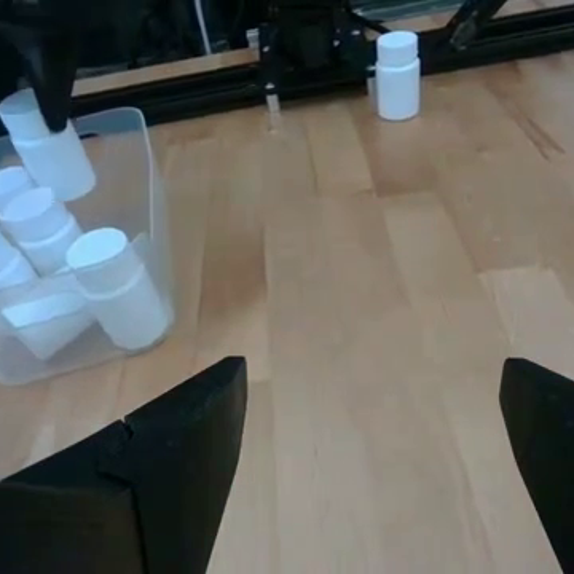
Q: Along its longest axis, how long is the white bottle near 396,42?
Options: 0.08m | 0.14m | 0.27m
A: 0.08m
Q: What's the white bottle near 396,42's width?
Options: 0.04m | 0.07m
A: 0.04m
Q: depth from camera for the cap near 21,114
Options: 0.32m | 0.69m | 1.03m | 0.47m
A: 0.32m
